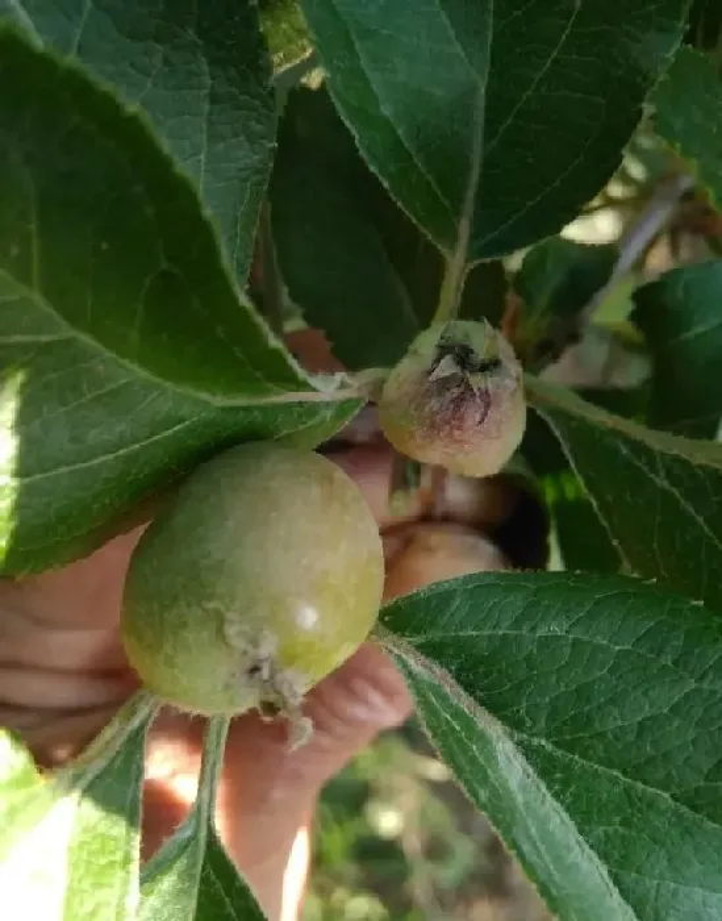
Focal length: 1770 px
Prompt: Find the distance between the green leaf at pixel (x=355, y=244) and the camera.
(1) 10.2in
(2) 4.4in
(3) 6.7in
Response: 1

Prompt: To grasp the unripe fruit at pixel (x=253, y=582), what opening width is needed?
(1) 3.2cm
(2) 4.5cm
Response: 1

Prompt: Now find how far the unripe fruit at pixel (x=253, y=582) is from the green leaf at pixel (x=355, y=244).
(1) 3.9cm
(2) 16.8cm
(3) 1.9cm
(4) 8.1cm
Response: 4

